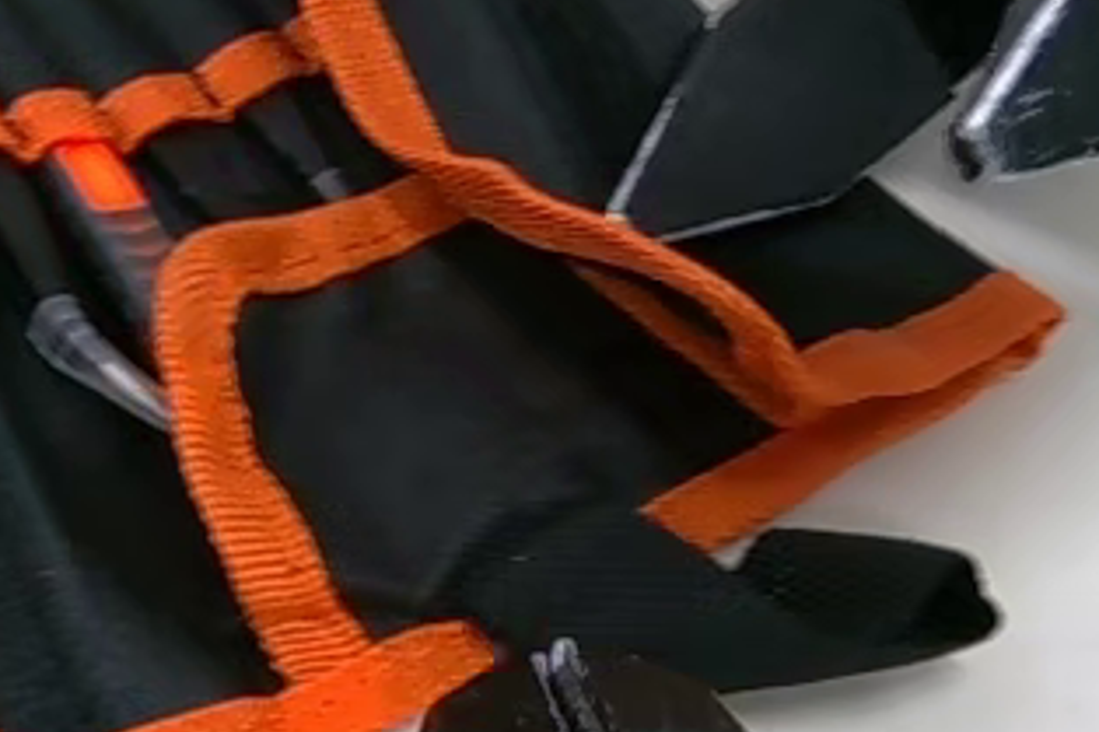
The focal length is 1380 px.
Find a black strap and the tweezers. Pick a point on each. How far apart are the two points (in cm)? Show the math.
Black strap: pixel (719, 597), depth ≈ 14.4 cm
Tweezers: pixel (92, 362), depth ≈ 16.4 cm
Gap across the image ≈ 7.6 cm
Depth gap = 16.4 - 14.4 = 2.0 cm
Total distance = √(gap across the image² + depth gap²) = √(7.6² + 2.0²) = 7.9 cm
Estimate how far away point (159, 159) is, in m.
0.183
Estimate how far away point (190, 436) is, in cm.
15.1
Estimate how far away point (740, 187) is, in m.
0.165
